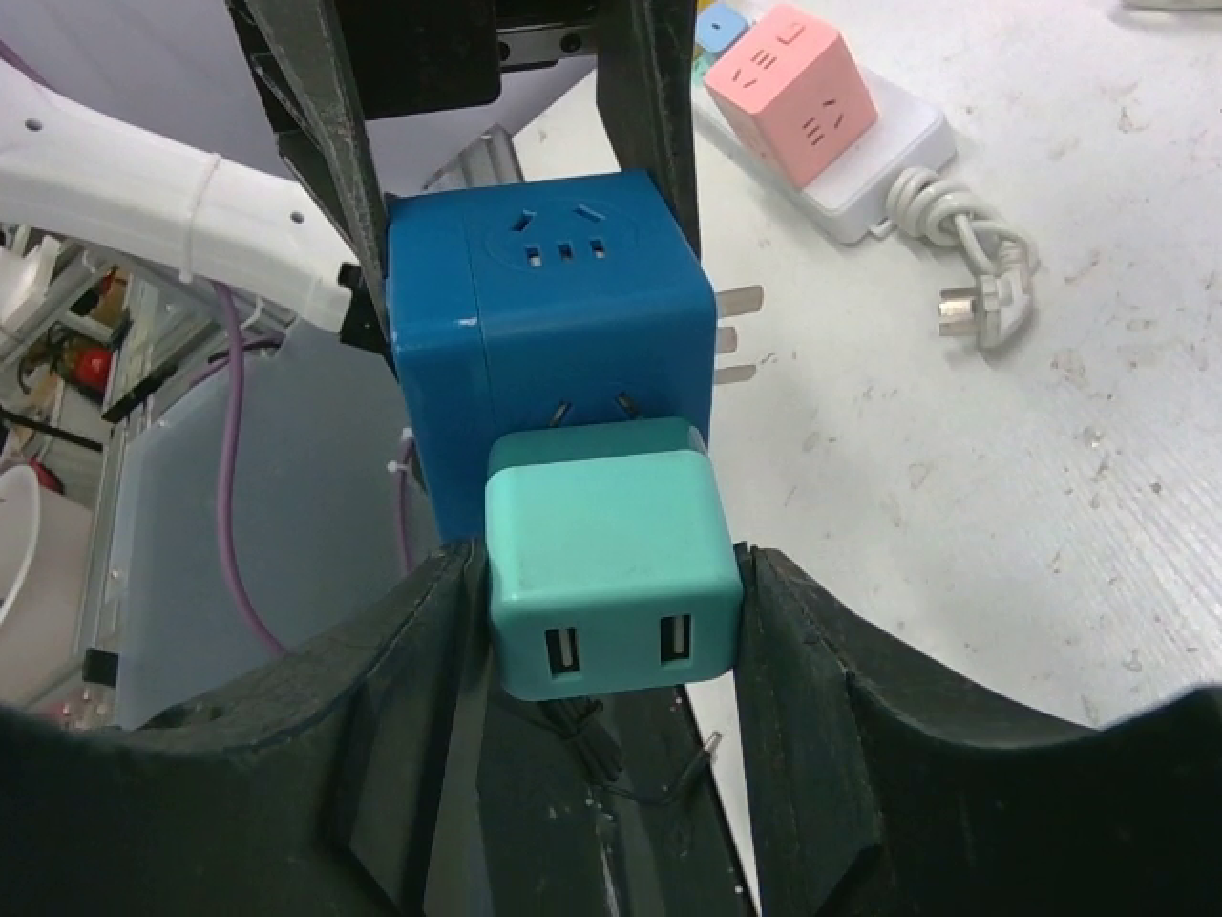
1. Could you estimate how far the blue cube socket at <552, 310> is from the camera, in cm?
15.0 centimetres
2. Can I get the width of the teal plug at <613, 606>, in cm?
3.8 centimetres
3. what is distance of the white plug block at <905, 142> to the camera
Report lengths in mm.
432 millimetres
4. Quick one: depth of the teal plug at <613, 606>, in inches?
5.0 inches
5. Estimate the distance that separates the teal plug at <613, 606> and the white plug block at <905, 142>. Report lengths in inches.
15.3 inches
